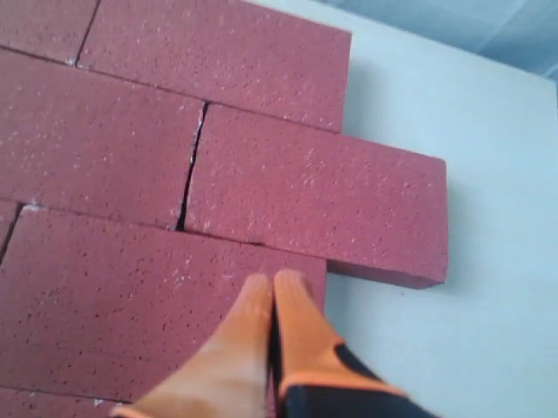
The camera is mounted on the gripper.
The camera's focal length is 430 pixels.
Question: Estimate how far from the lens the bricks at <305, 187> is.
A) 27.1 inches
B) 14.7 inches
Answer: B

Question: Depth reading at pixel <358, 293>?
A) 16.1 inches
B) 30.2 inches
C) 4.6 inches
D) 8.6 inches
Answer: A

Question: Looking at this photo, what's the depth of pixel <57, 326>?
A) 39.9 inches
B) 21.6 inches
C) 73.9 inches
D) 11.6 inches
Answer: D

